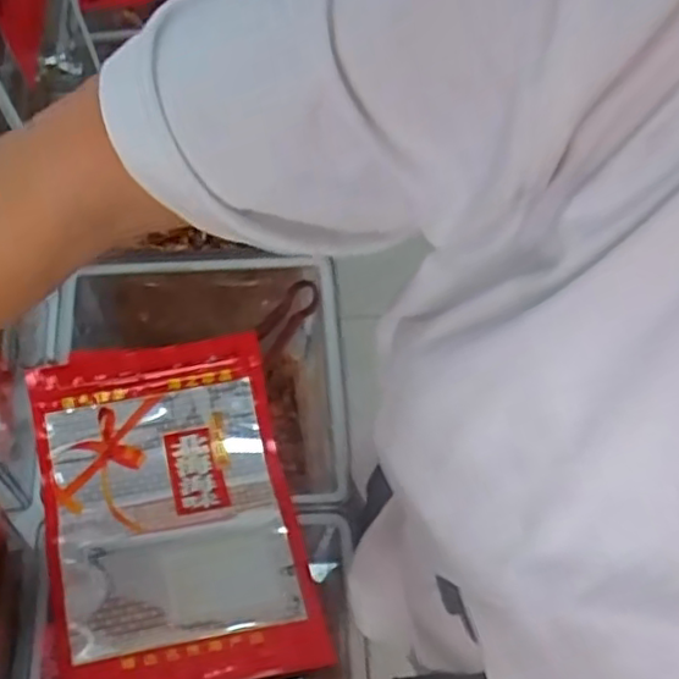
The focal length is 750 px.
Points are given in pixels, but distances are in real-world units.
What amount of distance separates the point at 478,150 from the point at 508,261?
0.057m

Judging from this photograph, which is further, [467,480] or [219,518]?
[219,518]

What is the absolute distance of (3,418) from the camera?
0.724 meters

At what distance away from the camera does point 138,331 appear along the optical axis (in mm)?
987

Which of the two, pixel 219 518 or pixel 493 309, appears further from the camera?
pixel 219 518

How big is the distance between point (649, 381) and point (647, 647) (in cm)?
9.4

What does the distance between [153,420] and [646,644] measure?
1.736 ft

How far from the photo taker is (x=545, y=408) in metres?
0.272

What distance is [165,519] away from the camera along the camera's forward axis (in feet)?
2.278

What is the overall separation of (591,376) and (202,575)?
465 mm

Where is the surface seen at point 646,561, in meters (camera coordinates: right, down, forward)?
(0.098, 0.076, 0.262)

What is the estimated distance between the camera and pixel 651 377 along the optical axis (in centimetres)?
24.7

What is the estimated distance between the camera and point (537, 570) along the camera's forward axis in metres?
0.302

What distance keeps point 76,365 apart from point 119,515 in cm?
15.7

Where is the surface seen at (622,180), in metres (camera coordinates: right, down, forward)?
(0.077, -0.042, 0.245)

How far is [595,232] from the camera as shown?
0.253 m

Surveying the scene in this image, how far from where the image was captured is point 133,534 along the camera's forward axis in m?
0.667

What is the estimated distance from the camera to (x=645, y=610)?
0.264m

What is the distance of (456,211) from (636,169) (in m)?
0.076

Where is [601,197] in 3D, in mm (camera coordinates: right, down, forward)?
(73, -38, 251)
